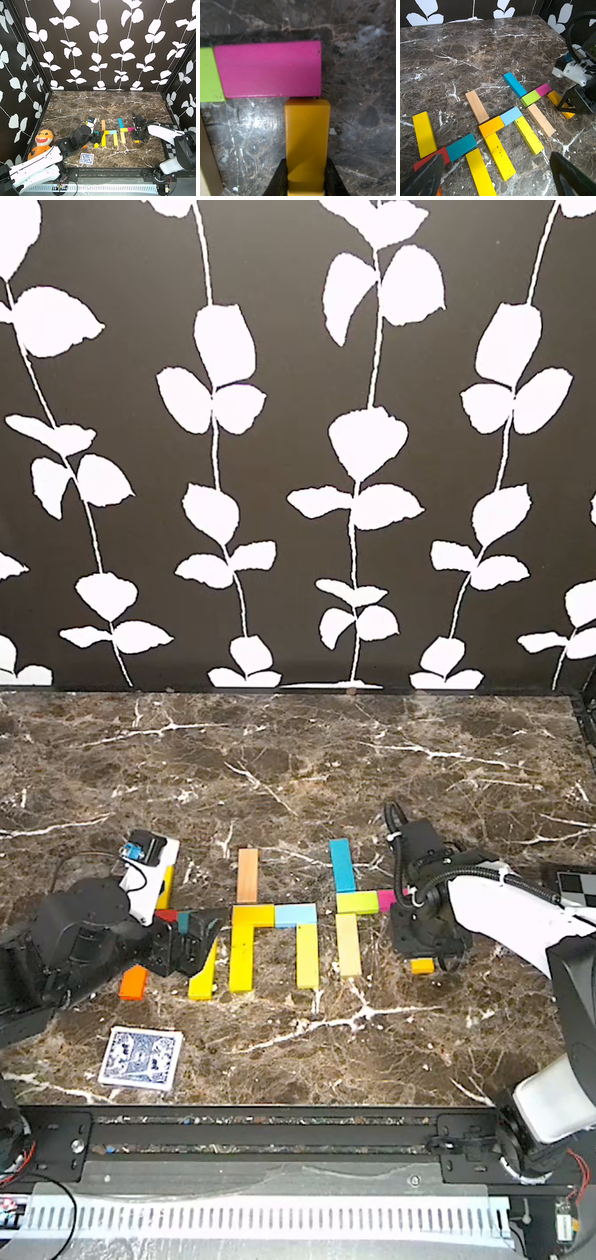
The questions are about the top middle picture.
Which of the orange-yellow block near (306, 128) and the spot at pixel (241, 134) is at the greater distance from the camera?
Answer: the spot at pixel (241, 134)
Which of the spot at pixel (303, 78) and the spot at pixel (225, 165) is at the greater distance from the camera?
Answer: the spot at pixel (225, 165)
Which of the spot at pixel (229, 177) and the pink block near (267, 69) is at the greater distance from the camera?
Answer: the spot at pixel (229, 177)
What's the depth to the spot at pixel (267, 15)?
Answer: 7.1 centimeters
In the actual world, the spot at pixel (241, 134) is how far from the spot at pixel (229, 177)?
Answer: 5.2 centimeters
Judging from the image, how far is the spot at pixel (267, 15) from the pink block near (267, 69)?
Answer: 3.3 centimeters
